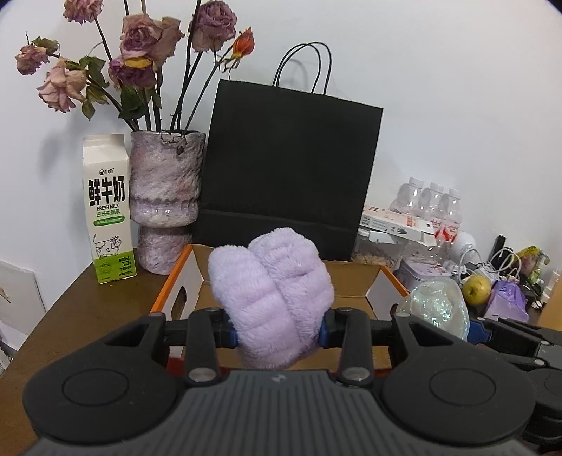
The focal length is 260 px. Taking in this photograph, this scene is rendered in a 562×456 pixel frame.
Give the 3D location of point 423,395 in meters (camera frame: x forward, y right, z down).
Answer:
(0.046, 0.034, 0.038)

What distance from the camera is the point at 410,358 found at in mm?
63

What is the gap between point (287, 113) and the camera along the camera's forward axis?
1.146ft

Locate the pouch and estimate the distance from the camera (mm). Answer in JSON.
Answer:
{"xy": [439, 307], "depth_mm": 139}

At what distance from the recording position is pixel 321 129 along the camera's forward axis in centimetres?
35.7

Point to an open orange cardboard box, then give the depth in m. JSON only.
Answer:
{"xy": [354, 286], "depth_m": 0.438}

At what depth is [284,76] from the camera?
420 mm

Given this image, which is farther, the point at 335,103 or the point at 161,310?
the point at 335,103

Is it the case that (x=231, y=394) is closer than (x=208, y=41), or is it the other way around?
(x=231, y=394)

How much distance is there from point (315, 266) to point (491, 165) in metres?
0.69

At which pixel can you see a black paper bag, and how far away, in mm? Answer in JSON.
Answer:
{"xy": [292, 168], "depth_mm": 375}

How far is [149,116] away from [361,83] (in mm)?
386

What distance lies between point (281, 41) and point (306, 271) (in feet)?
1.52

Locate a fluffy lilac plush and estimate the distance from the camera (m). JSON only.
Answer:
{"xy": [272, 294], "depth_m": 0.110}

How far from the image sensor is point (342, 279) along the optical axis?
43.0cm

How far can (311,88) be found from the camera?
432mm

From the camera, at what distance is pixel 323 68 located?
417 mm

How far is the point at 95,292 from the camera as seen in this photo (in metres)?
0.33

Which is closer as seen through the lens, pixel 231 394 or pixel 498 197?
pixel 231 394

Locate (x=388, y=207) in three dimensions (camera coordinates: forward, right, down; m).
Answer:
(0.532, 0.236, -0.057)

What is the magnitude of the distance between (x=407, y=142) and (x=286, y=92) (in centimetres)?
29.3

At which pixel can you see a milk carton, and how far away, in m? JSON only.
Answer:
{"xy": [106, 210], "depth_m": 0.326}
